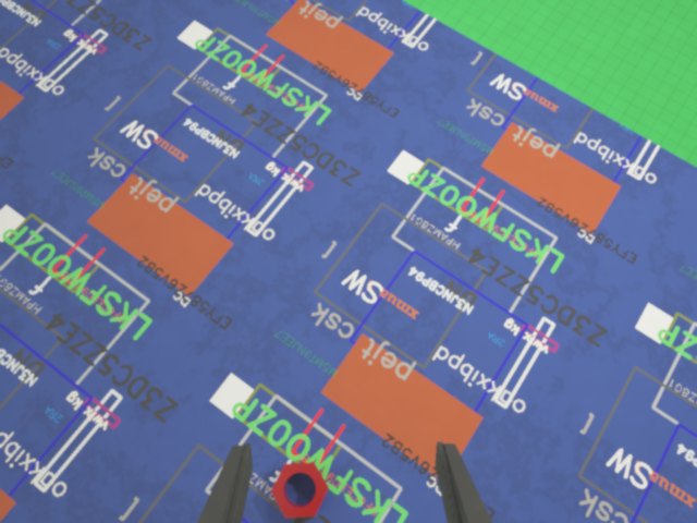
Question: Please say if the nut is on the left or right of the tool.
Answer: left

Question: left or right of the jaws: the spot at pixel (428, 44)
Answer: right

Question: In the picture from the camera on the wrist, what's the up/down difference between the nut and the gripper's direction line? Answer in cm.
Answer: 17.1 centimetres down

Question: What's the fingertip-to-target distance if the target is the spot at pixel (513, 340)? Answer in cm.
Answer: 29.0 centimetres

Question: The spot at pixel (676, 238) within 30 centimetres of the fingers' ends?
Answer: no

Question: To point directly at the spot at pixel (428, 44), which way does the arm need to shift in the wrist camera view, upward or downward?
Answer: up

